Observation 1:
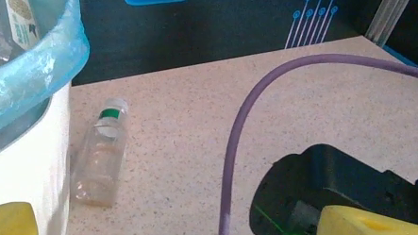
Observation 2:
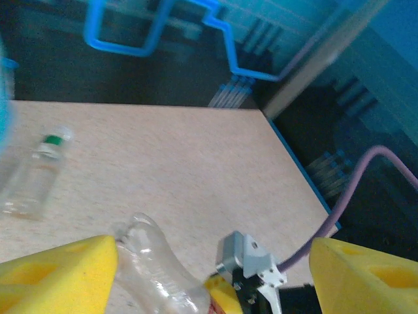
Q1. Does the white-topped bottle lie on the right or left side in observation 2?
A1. left

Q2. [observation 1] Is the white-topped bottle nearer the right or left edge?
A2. left

